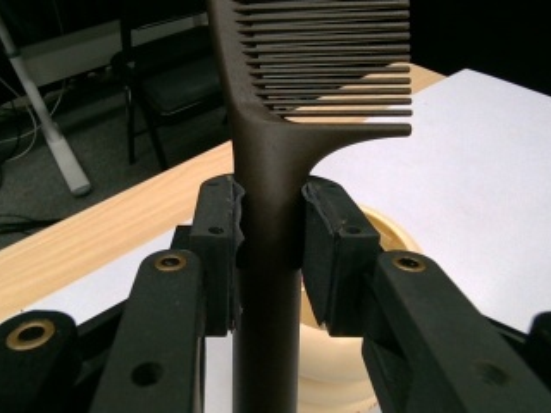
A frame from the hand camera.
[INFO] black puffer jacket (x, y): No black puffer jacket in view
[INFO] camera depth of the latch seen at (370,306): No latch in view
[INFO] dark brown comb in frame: True
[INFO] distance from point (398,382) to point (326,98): 2.9 in
